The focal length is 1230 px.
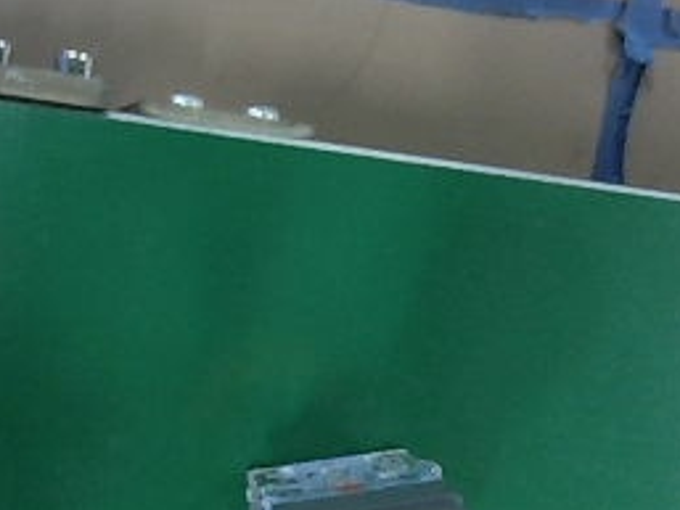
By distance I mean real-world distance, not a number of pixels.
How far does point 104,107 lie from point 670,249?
116 millimetres

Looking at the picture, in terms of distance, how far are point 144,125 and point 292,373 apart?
0.179ft

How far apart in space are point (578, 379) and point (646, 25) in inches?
4.57

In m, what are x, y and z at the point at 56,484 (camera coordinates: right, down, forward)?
(-0.053, 0.043, 0.225)

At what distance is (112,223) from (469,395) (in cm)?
7.8

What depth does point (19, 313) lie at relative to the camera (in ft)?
0.726

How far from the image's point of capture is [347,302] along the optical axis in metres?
0.237

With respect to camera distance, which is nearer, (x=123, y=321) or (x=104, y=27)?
(x=123, y=321)

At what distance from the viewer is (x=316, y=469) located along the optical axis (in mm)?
235

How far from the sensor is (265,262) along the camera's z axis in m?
0.232

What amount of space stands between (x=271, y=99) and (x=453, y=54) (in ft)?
0.157

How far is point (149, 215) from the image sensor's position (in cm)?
22.6

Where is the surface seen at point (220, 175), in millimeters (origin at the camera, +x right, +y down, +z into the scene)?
(-22, -15, 228)

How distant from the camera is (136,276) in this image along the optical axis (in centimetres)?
22.6

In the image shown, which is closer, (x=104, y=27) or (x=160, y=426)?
(x=160, y=426)

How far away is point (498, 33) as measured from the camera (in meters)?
0.314

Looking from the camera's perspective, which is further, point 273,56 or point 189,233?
point 273,56

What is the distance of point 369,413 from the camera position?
0.239 meters

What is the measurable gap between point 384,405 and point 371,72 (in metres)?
0.100

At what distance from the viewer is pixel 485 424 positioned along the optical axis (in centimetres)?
24.6

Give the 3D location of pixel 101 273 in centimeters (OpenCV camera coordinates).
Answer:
(-4.4, 0.3, 22.4)
